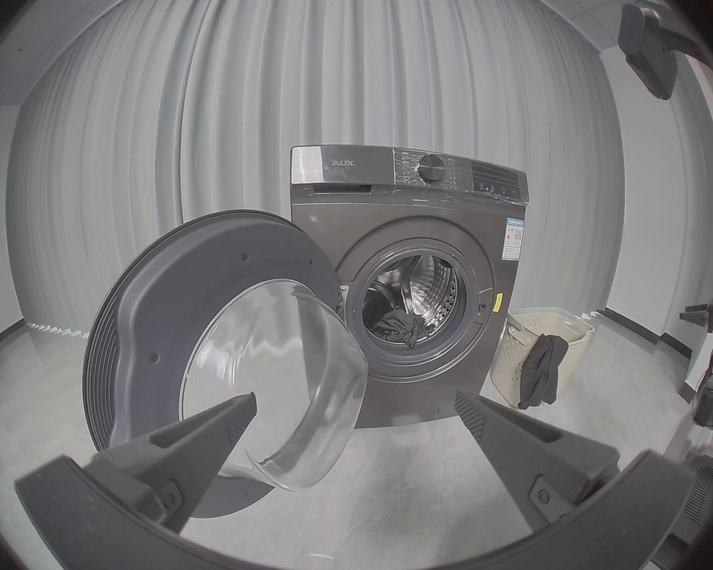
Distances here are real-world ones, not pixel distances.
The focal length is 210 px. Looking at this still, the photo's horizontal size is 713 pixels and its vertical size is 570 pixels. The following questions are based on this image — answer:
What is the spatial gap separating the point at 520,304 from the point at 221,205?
185.9 cm

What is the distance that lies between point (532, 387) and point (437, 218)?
0.68m

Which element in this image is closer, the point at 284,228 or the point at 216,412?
the point at 216,412

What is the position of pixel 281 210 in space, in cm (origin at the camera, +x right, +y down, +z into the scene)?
(-35.8, -35.6, 95.1)

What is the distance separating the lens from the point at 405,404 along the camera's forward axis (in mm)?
625

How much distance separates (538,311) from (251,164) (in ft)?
4.90

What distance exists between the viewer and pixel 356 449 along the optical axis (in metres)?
0.58

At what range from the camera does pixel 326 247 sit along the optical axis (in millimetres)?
457

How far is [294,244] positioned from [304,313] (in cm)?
10.4

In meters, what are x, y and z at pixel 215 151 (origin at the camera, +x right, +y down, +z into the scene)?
(-0.643, -0.621, 0.765)

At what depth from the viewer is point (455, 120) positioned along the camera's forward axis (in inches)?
33.77

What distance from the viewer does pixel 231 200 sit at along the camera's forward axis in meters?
0.87

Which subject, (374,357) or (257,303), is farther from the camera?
(374,357)

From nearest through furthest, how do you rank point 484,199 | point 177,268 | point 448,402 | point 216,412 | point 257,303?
point 216,412
point 177,268
point 257,303
point 484,199
point 448,402

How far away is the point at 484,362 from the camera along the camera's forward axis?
604 millimetres

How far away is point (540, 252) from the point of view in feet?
3.70

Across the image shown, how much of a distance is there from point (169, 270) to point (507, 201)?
63.8cm

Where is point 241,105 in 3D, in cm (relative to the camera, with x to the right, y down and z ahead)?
(-52.2, -83.5, 71.7)

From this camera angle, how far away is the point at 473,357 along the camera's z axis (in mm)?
592

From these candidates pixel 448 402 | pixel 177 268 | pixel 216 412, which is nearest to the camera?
pixel 216 412

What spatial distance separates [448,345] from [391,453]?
0.40m

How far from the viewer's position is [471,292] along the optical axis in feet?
1.73

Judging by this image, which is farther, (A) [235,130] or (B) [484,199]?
(A) [235,130]
